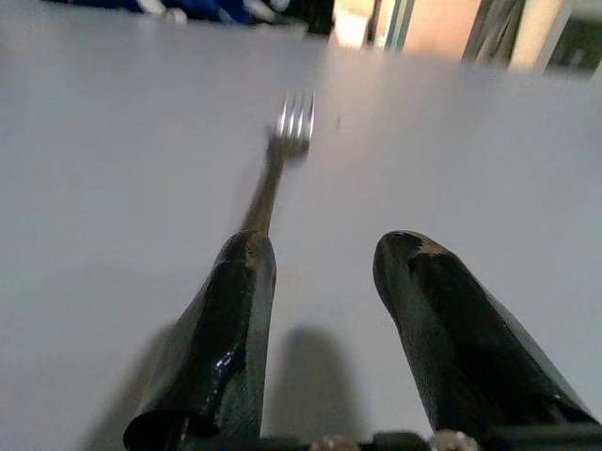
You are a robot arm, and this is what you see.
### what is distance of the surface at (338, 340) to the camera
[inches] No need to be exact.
It's about 5 in away.

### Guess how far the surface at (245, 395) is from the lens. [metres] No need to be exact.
0.06 m or so.

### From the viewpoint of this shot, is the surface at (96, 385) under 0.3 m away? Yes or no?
yes

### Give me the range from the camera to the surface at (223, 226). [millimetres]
The depth is 170 mm.

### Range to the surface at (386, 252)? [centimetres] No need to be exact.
10 cm from the camera.

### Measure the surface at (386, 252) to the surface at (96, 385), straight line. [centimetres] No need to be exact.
About 9 cm, straight-line.

